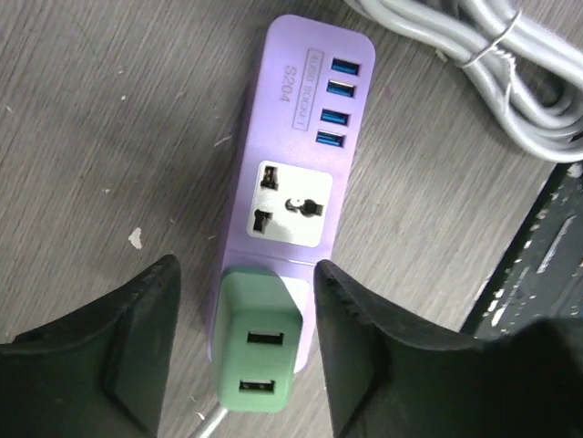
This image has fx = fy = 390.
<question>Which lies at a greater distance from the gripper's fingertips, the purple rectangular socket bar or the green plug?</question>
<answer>The purple rectangular socket bar</answer>
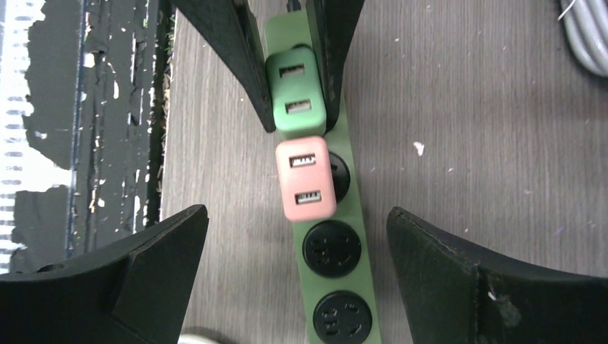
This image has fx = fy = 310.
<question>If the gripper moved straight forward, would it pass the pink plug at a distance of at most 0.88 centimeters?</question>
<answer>No</answer>
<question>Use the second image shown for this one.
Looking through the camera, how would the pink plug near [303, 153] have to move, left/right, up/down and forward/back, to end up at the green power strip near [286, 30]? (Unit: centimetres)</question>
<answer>1.1 centimeters left; 8.5 centimeters up; 5.4 centimeters forward</answer>
